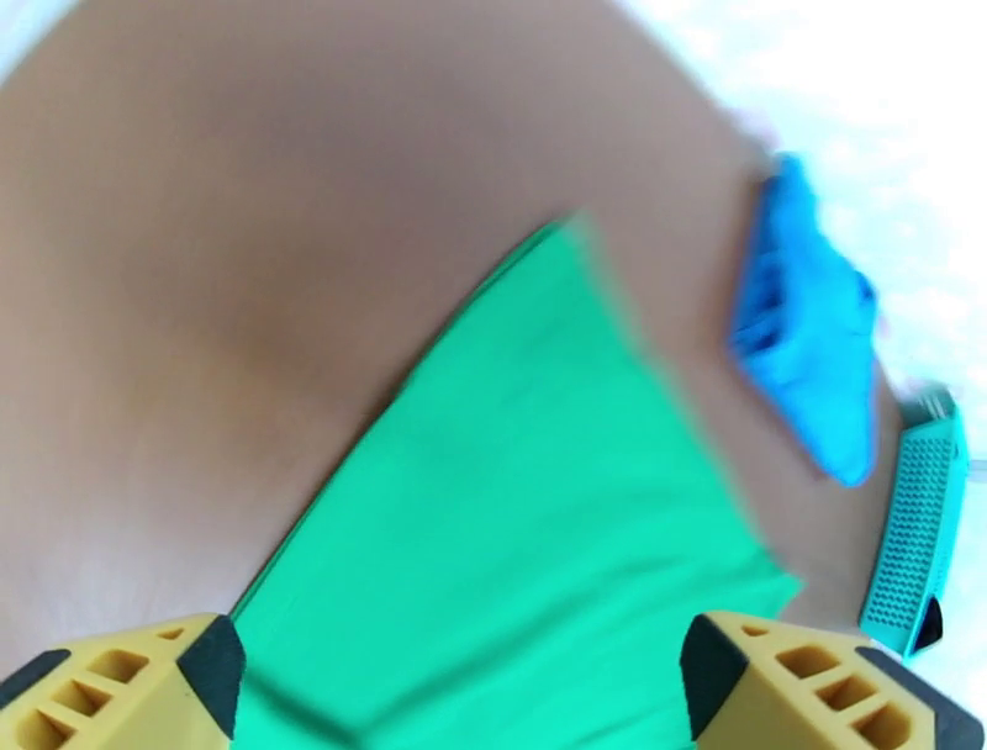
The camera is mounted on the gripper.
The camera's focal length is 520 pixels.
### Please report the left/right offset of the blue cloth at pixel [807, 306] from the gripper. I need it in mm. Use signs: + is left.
-236

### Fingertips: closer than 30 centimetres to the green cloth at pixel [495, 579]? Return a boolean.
True

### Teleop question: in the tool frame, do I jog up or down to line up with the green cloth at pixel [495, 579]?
down

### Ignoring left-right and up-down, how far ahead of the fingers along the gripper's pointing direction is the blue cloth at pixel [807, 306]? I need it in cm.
23.9

